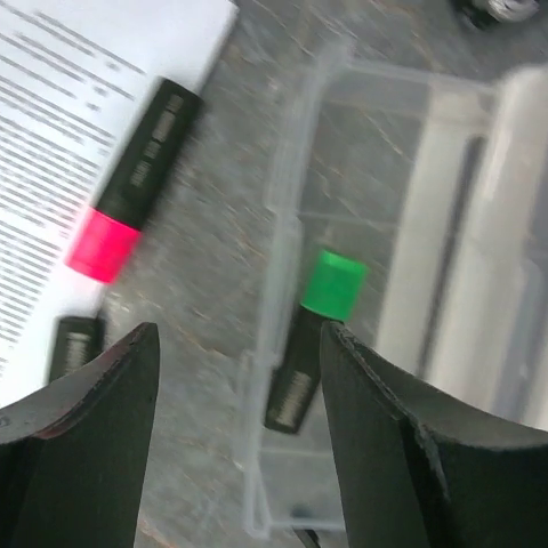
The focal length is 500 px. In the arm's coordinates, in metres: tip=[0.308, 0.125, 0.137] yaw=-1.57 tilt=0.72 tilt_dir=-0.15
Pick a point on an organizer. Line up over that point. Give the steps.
Organizer: pixel (481, 187)
Going straight down, the gripper lands at: (211, 263)
Error right in the picture ≈ 0.113 m
Error up in the picture ≈ 0.042 m
Picture right, in the arm's axes = (cos(yaw), sin(yaw)) = (cos(-1.57), sin(-1.57)) = (0.001, -1.000)
Picture up, in the arm's axes = (-sin(yaw), cos(yaw)) = (1.000, 0.001)
Move = error right * picture right + error up * picture up = 0.113 * (0.001, -1.000) + 0.042 * (1.000, 0.001) = (0.042, -0.113) m
Target = tip + move = (0.308, 0.125) + (0.042, -0.113) = (0.350, 0.012) m
Distance to move = sqrt(0.042^2 + (-0.113)^2) = 0.121 m
Lined up before the move (within 0.02 m)? 0.121 >= 0.02, so no
